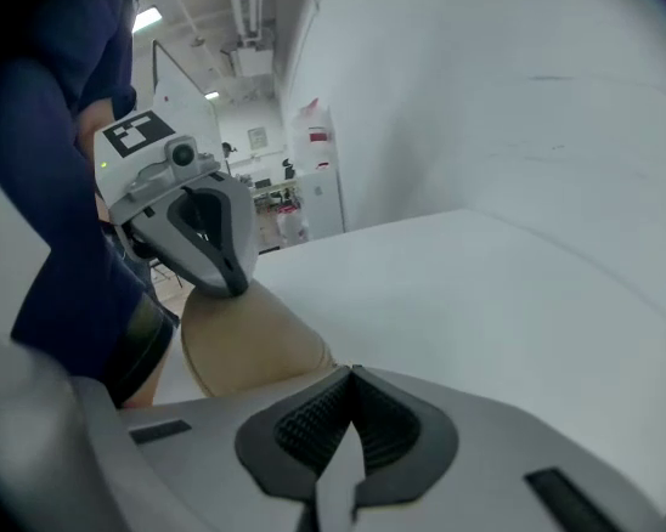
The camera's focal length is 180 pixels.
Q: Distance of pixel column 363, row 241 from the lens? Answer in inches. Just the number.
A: 13.3
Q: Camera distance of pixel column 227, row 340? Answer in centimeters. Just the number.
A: 10.1
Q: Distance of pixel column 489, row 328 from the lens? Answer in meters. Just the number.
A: 0.136
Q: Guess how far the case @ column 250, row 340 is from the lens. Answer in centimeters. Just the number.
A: 10.1
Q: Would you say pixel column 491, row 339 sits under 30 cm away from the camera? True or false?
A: True.
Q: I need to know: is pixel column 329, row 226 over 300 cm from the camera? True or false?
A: False.
